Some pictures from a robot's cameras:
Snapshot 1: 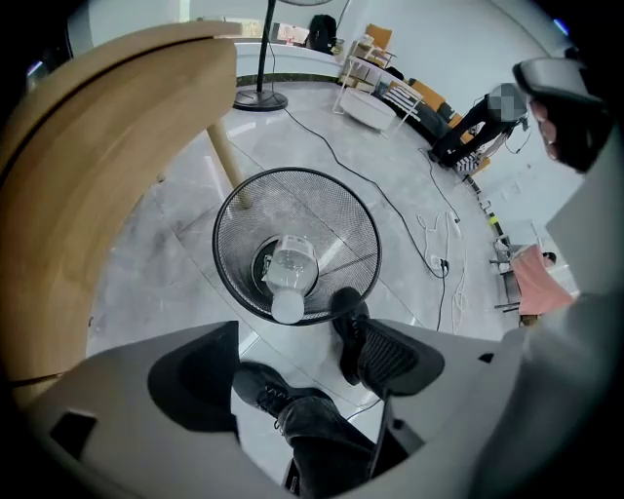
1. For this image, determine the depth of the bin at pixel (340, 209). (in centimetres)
Approx. 27.0cm
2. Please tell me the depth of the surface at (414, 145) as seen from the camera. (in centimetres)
Approx. 118.2cm
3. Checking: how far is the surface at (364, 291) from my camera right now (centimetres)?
Approx. 19.5cm
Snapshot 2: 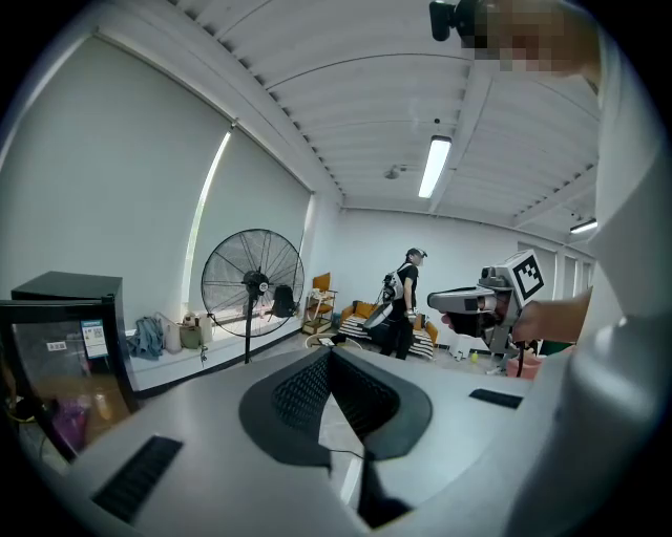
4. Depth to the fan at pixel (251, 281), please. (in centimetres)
Approx. 104.3cm
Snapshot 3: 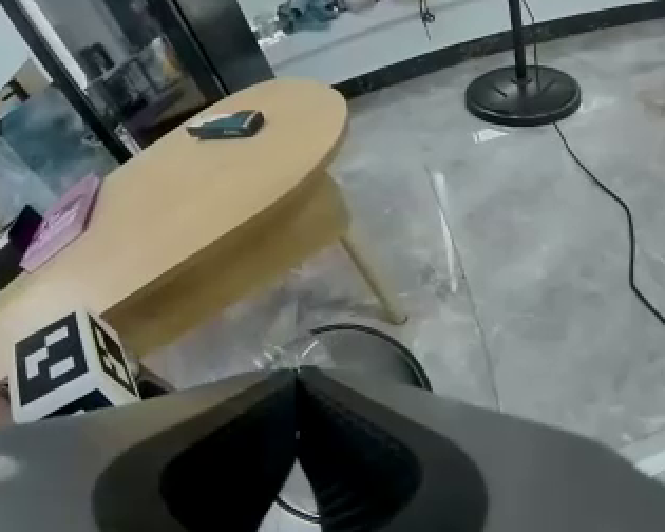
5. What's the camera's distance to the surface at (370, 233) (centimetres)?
Approx. 87.2cm
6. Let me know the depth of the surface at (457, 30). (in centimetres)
Approx. 114.1cm
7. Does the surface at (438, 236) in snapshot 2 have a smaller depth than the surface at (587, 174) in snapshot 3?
No
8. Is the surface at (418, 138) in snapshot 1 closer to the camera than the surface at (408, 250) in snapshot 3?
No
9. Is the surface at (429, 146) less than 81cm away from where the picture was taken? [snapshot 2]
No
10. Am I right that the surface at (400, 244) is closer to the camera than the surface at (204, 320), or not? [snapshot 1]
No
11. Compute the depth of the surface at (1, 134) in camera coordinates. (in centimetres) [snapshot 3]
Approx. 88.3cm
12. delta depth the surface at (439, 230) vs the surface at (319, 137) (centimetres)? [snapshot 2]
Approx. 114.8cm
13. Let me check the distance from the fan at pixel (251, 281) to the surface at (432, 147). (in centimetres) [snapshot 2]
Approx. 195.9cm
